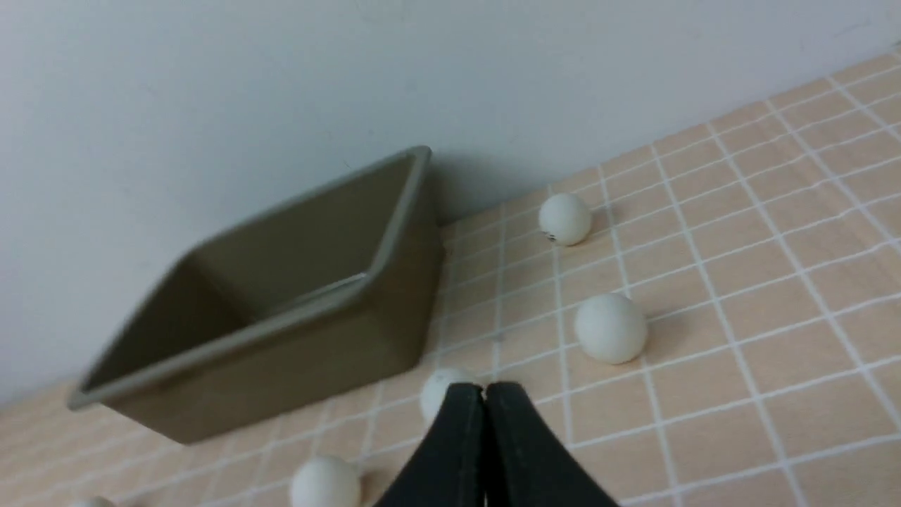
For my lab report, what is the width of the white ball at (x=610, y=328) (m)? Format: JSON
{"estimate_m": 0.037}
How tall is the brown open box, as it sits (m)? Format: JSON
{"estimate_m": 0.093}
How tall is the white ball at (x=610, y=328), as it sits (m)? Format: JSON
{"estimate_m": 0.038}
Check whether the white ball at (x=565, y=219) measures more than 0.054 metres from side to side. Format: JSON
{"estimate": false}
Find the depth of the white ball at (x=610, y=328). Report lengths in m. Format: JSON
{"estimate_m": 0.348}
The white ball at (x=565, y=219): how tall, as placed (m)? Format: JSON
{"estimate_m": 0.037}
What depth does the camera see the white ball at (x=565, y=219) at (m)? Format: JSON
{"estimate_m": 0.476}
